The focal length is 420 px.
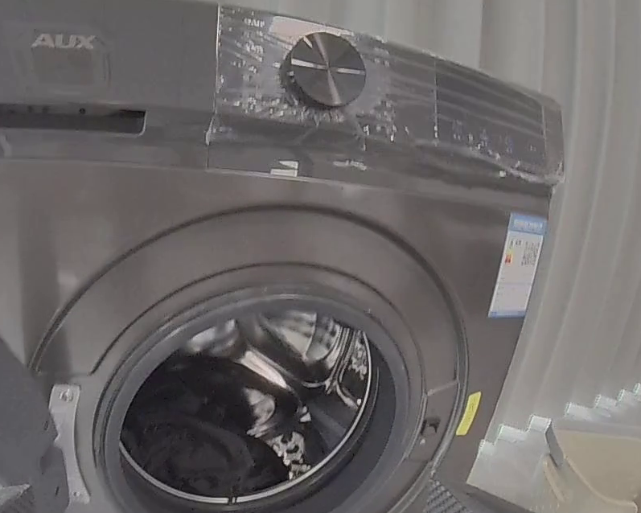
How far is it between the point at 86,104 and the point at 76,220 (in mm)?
81

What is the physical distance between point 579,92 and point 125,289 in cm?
122.4

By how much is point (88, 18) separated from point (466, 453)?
23.33 inches

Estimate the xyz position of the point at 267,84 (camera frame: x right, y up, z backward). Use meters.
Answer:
(-0.034, 0.122, -0.286)

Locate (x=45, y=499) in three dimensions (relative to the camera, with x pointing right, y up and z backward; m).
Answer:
(-0.195, -0.183, -0.234)

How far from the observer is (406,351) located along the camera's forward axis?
1.367 feet

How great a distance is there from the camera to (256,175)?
0.992ft

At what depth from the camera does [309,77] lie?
29.1 cm

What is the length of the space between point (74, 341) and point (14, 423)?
0.306 ft

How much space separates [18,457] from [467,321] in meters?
0.413

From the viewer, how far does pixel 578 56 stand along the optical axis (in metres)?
1.008

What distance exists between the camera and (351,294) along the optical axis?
370mm

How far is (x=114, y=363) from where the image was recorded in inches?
11.74

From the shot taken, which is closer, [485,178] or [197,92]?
[197,92]

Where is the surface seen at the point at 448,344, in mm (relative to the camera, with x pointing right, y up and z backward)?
(135, -89, -433)

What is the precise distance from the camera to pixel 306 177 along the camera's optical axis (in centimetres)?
31.8

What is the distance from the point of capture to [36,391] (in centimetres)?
22.3

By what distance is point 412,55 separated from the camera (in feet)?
1.120

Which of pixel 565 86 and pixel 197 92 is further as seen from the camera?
pixel 565 86

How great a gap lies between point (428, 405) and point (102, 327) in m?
0.347

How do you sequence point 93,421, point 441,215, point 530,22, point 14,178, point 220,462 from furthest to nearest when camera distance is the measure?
1. point 530,22
2. point 220,462
3. point 441,215
4. point 93,421
5. point 14,178

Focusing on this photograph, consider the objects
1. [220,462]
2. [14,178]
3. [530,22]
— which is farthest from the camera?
[530,22]

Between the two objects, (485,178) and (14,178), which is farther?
(485,178)
